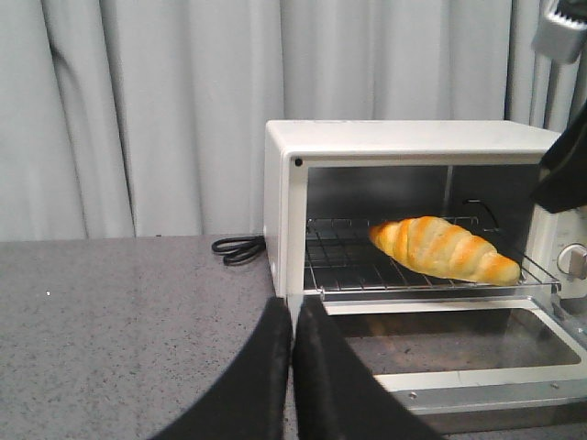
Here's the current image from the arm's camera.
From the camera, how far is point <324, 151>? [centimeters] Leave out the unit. 42.5
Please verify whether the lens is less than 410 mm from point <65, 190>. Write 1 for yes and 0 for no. 0
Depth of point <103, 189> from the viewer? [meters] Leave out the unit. 0.698
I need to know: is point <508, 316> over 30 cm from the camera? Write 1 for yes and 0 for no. 1
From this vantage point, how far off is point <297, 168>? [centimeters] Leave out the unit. 43.5
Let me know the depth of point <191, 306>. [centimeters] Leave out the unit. 53.8
